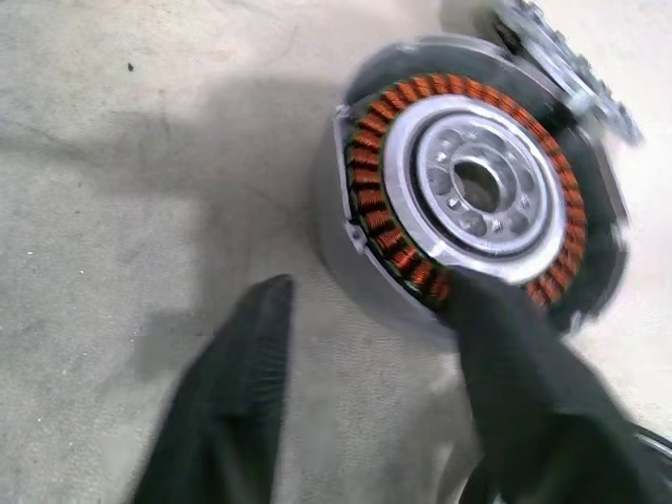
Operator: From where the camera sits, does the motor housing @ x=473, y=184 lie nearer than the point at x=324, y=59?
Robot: Yes.
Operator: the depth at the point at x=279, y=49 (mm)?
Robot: Approximately 140 millimetres.
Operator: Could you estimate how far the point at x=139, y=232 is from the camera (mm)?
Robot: Approximately 110 millimetres.
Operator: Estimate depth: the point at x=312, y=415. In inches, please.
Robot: Approximately 4.1 inches.
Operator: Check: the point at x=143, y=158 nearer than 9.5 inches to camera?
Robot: Yes.
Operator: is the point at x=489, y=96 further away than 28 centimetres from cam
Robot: No.
